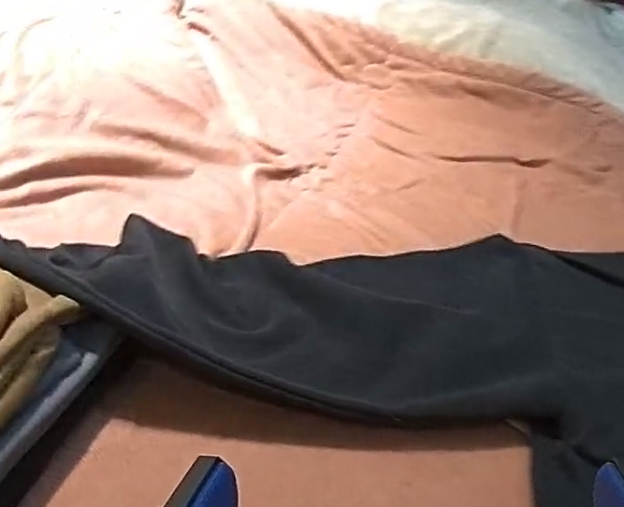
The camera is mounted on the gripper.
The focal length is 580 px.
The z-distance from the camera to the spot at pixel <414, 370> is 35.9cm.
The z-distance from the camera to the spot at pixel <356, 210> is 56.7cm.
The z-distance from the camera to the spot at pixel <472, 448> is 32.3cm.
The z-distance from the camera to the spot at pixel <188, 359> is 31.6cm.
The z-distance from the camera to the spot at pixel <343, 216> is 55.9cm.
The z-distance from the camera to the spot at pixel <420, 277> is 46.2cm.
